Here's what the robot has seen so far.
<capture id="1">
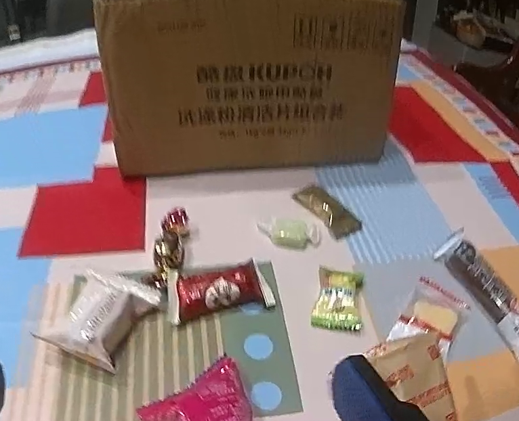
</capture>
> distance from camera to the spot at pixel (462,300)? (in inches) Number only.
10.5
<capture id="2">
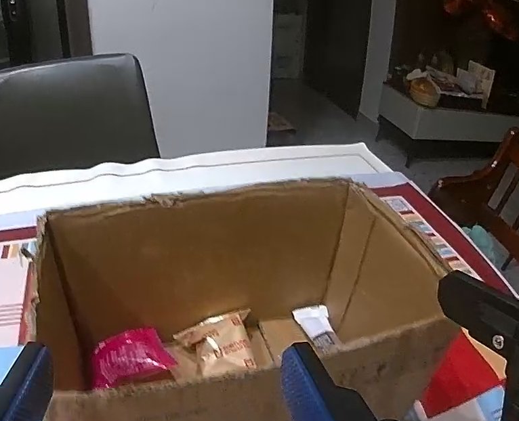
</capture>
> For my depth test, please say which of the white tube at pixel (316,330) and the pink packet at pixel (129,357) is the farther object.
white tube
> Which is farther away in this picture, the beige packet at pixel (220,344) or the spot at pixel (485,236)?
spot at pixel (485,236)
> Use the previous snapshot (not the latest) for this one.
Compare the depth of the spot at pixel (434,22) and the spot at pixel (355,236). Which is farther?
spot at pixel (434,22)
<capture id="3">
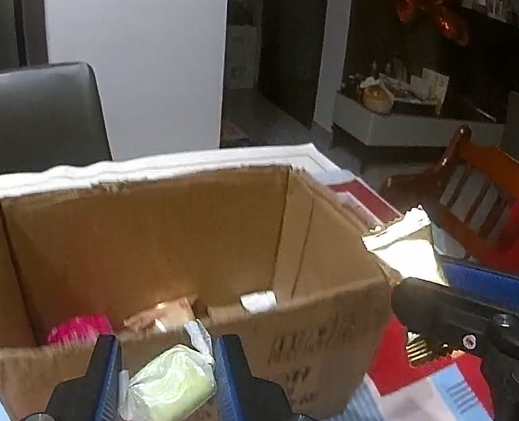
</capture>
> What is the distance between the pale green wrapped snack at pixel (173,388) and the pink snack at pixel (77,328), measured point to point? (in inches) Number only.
8.5
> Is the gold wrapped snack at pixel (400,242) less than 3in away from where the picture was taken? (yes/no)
no
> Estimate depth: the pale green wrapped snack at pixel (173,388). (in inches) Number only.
4.2
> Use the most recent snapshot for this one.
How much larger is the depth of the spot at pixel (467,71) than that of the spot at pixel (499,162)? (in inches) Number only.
75.5
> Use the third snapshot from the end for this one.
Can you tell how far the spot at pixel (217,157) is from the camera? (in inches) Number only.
13.2
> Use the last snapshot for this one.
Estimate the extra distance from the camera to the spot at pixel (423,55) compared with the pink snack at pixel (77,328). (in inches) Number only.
90.3
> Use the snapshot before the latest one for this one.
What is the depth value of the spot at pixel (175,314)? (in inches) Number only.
12.8
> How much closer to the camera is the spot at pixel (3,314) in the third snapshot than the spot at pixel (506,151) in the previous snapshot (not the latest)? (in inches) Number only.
22.8
